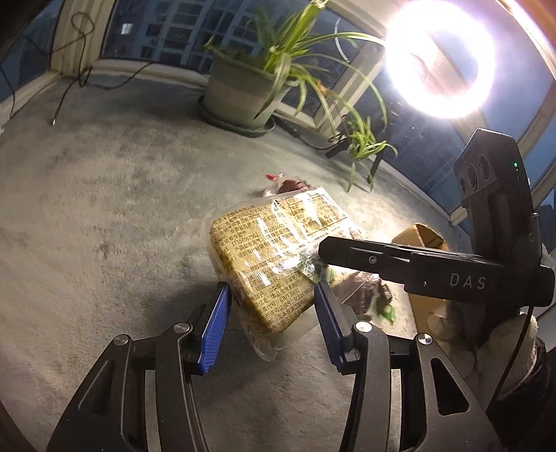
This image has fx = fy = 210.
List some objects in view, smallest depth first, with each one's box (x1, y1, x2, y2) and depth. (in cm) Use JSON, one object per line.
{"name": "clear plastic snack bag", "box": [203, 187, 368, 361], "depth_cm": 13.1}
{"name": "potted spider plant", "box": [202, 0, 387, 131], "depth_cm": 26.7}
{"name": "potted spider plant", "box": [343, 116, 398, 192], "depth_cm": 35.4}
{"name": "black cable", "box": [273, 115, 348, 151], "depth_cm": 42.4}

